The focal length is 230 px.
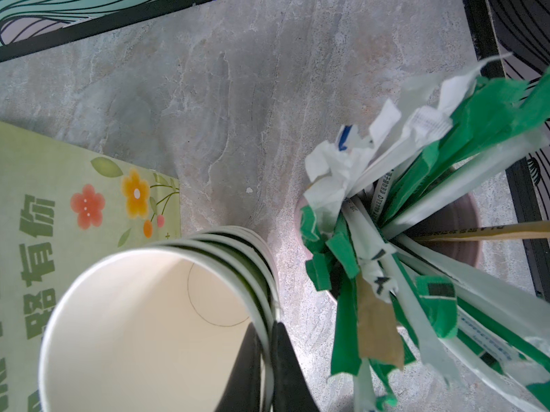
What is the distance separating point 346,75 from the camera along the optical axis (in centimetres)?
30.5

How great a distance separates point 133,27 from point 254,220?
307 millimetres

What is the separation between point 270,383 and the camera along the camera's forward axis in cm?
6.6

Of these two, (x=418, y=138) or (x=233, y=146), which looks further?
(x=233, y=146)

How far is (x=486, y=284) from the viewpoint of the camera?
0.374 ft

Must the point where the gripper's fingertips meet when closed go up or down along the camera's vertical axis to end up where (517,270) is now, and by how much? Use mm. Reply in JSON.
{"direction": "down", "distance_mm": 24}

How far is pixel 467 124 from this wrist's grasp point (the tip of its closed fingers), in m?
0.117

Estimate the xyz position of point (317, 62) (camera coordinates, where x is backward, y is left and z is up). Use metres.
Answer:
(-0.306, -0.055, 0.177)

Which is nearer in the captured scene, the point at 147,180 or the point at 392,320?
the point at 392,320

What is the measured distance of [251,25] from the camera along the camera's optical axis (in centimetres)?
31.0

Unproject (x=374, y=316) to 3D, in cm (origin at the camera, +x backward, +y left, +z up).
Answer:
(-8.8, -3.6, -3.8)

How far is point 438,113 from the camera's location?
3.52 inches

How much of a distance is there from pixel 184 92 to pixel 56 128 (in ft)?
0.625

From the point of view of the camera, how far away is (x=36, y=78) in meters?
0.317

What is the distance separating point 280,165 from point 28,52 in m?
0.412

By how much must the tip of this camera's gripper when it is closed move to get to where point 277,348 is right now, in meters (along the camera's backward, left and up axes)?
(0.018, -0.006, 0.006)

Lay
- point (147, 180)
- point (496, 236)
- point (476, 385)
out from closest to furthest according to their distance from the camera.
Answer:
1. point (496, 236)
2. point (147, 180)
3. point (476, 385)

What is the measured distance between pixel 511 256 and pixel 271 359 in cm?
36.3

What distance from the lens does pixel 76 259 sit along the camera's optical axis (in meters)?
0.142

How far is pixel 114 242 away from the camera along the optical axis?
0.177 meters

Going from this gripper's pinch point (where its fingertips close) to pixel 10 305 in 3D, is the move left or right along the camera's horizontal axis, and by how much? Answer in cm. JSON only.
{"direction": "left", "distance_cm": 11.9}

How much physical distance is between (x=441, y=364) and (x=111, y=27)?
0.480 meters

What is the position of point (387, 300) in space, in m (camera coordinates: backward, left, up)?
(-0.091, -0.042, -0.034)

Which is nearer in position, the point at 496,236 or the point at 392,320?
the point at 392,320

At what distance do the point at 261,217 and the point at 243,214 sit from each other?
2.4 centimetres

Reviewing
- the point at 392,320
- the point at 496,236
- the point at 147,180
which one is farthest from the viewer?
the point at 147,180

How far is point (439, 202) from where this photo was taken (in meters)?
0.150
